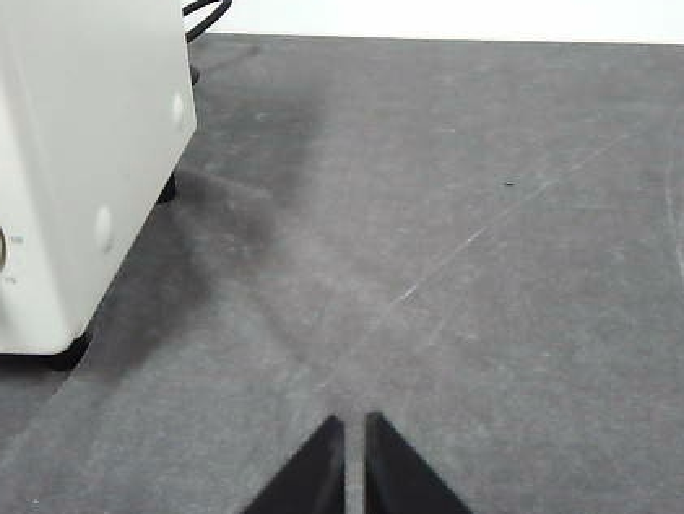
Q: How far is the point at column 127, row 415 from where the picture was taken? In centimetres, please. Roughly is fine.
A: 28 cm
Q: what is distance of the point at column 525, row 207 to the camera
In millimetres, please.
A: 417 mm
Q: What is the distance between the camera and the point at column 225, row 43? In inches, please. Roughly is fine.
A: 26 in
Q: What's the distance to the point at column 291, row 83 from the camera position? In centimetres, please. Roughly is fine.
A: 58 cm
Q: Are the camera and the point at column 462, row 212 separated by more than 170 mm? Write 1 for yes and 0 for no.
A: 1
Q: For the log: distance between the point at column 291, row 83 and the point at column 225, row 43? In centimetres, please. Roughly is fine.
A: 12 cm
